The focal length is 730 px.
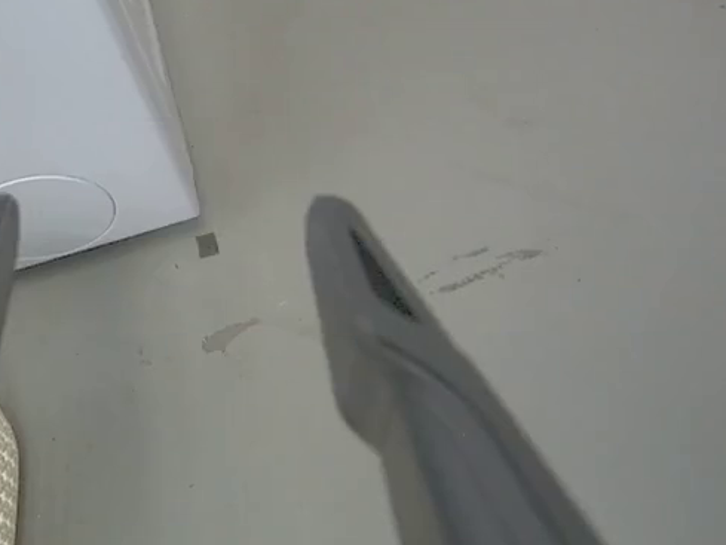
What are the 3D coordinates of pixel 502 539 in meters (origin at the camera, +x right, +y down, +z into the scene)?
(0.011, 0.023, 0.073)

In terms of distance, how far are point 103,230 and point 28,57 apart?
0.197 meters

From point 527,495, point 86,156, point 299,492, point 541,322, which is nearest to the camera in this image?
point 527,495

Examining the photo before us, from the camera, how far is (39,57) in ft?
1.195

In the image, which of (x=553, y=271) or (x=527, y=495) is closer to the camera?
(x=527, y=495)

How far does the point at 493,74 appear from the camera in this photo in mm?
651

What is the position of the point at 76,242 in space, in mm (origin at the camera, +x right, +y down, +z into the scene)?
(-218, -20, 536)

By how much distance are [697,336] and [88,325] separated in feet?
1.380

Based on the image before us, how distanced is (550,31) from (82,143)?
422 mm

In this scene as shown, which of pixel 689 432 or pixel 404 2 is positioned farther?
pixel 404 2

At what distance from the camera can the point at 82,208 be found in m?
0.500

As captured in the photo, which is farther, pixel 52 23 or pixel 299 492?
pixel 299 492

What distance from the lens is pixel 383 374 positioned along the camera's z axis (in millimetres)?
88

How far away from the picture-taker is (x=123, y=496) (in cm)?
50.6

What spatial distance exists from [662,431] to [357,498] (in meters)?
0.189

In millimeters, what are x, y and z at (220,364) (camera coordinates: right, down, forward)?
(-104, 69, 547)

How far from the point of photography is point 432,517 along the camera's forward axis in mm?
77

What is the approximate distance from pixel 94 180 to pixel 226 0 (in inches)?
12.57

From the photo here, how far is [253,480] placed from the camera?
51.1 cm

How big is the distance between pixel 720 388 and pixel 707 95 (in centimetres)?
23.0

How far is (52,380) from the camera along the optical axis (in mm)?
541

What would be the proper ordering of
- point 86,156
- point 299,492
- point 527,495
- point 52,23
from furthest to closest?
point 299,492
point 86,156
point 52,23
point 527,495

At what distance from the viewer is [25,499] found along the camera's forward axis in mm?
503
